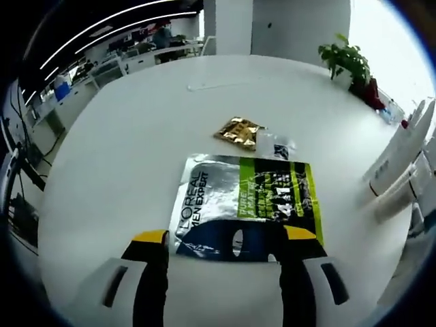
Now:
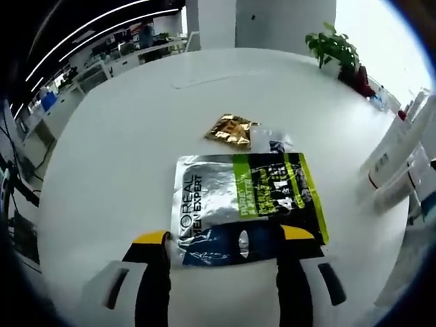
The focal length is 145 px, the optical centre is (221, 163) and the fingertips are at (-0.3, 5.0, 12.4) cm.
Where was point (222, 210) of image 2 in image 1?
[222, 207]
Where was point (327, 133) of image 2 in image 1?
[333, 143]
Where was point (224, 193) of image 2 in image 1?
[227, 191]
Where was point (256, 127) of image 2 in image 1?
[263, 131]
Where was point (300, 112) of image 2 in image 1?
[307, 120]
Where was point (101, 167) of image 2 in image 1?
[112, 159]
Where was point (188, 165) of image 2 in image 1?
[197, 162]
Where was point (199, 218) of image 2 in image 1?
[199, 211]
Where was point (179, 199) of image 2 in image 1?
[184, 192]
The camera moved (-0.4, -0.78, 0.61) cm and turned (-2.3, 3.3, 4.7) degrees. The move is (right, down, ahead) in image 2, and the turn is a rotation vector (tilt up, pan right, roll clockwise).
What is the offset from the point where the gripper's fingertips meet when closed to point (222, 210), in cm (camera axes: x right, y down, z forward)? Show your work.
In image 1: (222, 207)
Lens distortion: small
Without the rotation = (222, 207) rotated by (2.3, -3.3, -4.7) degrees = (217, 201)
Shift in y = 201 - 210 = -9 px, too small to triangulate
Estimated depth ~ 13.3 cm
Right of the camera = (x - centre x) * depth / focal length = (222 - 221) * 13.3 / 145 = 0.1 cm
Down from the camera = (y - centre y) * depth / focal length = (210 - 163) * 13.3 / 145 = 4.3 cm
Offset = (right, down, depth) - fingertips = (0.1, 4.3, 13.3) - (-0.3, 5.0, 12.4) = (0.4, -0.7, 0.9) cm
Would closing now pinch that exact spot? maybe
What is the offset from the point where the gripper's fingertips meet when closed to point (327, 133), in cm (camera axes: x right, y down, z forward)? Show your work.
In image 1: (333, 143)
Lens distortion: too large to triangulate
Estimated depth ~ 20.6 cm
Right of the camera ~ 19.3 cm
Down from the camera ~ -5.6 cm
Offset = (right, down, depth) - fingertips = (19.3, -5.6, 20.6) - (-0.3, 5.0, 12.4) = (19.6, -10.6, 8.2) cm
Would closing now pinch that exact spot? no
